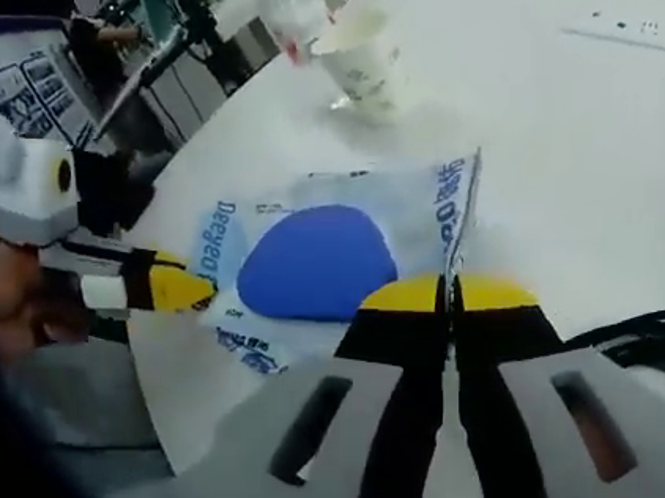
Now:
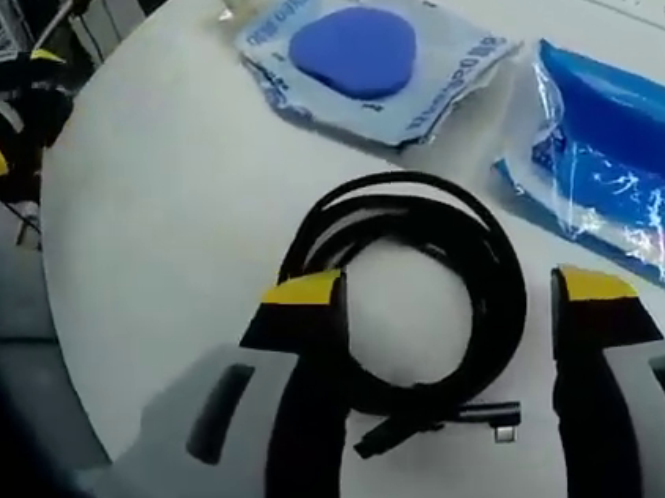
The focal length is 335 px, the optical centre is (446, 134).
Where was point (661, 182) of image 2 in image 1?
out of view
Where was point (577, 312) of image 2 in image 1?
on the gripper
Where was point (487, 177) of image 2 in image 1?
out of view
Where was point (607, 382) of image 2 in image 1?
on the gripper
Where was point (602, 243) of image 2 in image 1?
out of view
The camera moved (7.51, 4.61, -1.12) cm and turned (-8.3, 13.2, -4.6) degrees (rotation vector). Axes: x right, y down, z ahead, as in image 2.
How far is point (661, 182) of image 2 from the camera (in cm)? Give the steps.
In image 1: out of view, so can't triangulate
Depth by eye ≈ 14.3 cm
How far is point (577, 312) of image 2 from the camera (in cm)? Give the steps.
In image 1: it moves with the camera, so can't triangulate
Depth by eye ≈ 7.8 cm
